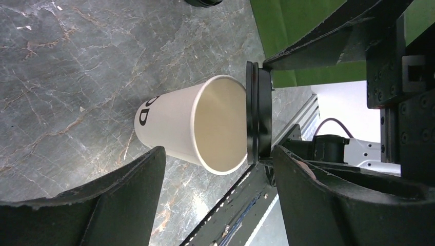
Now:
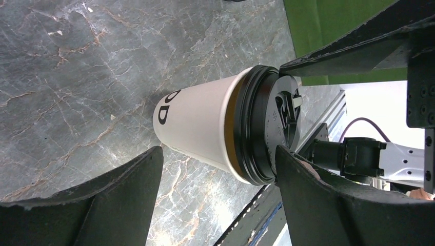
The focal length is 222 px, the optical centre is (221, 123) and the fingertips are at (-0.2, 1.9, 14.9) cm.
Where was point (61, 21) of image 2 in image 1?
[30, 17]
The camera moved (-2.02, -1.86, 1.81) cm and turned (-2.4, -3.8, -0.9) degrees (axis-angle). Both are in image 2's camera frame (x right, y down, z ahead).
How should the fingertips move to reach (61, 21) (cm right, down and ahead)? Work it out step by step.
In image 1: (30, 17)
Lens distortion: small
Corrected for the turn = (30, 17) rotated by (2.4, 3.8, 0.9) degrees = (52, 8)
Parallax in y = 8 - 21 = -13 px
Pixels from centre = 8 - 123 = -115 px
Depth = (focal length · move down - pixels from centre · move ahead) / parallax = (222 · (-1.86) - (-115) · 1.81) / (-13) = (-412.92 - (-208.15)) / (-13) = -204.77 / (-13) = 15.8 cm
Right of the camera ≈ -11.5 cm
Down from the camera ≈ -7.4 cm
From the fingertips = (right, down, depth) - fingertips = (-11.5, -7.4, 15.8) - (-0.2, 1.9, 14.9) = (-11.3, -9.3, 0.9) cm
Is that point where the fingertips would close? no
